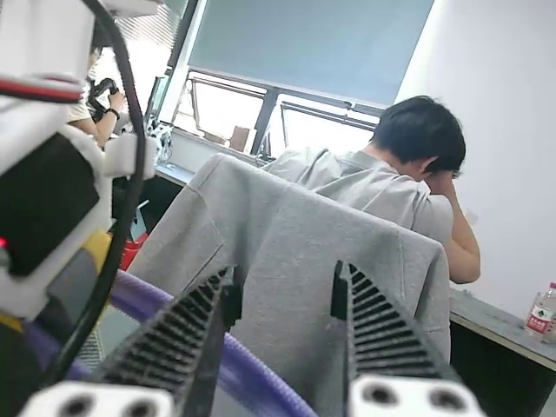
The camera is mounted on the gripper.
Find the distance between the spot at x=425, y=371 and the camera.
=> 0.08 metres
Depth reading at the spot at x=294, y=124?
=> 2.47 metres
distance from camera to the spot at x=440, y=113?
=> 0.84 metres
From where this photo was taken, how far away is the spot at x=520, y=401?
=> 1.29 metres
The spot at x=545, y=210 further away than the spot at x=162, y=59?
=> No
